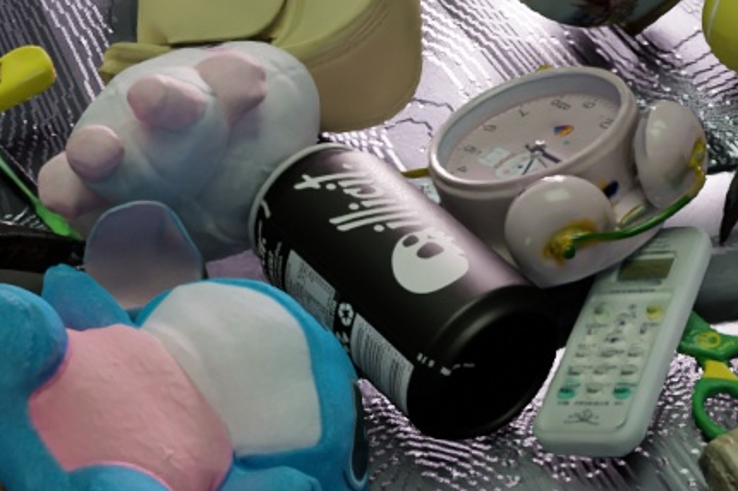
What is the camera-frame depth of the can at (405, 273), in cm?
71.0
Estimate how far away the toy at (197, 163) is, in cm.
74.1
